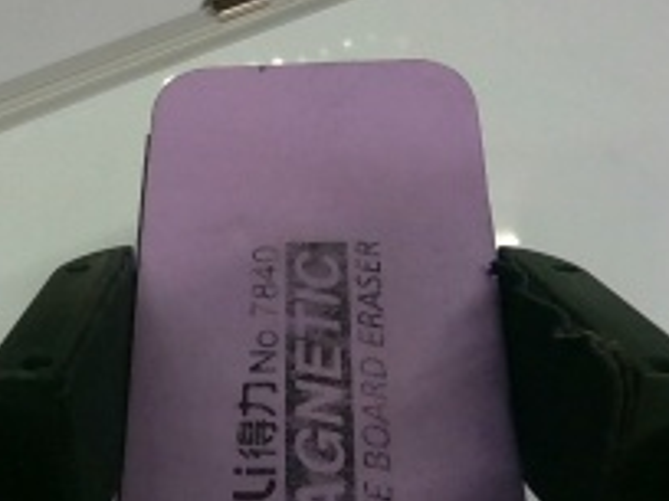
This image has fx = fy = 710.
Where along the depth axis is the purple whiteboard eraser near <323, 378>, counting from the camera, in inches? 3.3in
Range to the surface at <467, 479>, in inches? 3.2in
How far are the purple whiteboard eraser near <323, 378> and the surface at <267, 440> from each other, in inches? 0.4in
